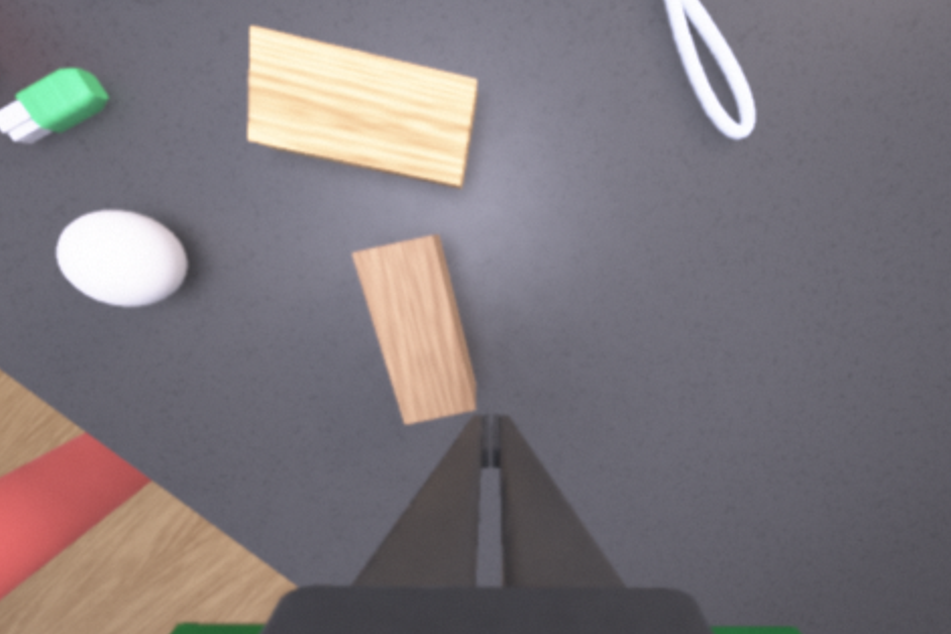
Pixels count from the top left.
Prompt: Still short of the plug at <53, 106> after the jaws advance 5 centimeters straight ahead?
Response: Yes.

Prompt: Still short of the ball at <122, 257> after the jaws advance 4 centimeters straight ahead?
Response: Yes.

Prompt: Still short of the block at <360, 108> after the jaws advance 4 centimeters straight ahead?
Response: Yes.

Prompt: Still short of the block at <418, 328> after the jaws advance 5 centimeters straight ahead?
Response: Yes.

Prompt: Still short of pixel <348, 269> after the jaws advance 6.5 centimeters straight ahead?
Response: Yes.

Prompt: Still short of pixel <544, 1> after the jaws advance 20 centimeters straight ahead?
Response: No.

